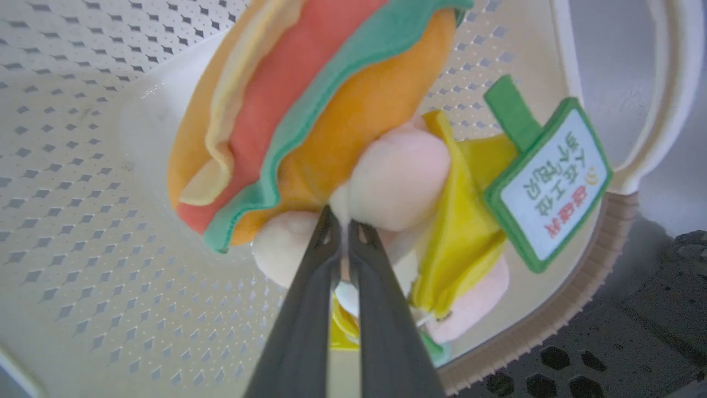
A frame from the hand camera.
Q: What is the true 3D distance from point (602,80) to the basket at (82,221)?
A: 46.5 centimetres
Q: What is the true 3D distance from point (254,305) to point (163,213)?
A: 11.5 centimetres
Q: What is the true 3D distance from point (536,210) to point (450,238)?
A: 2.9 centimetres
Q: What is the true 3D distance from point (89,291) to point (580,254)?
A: 27.9 centimetres
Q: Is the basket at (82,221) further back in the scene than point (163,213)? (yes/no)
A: no
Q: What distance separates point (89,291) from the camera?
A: 16.3 centimetres
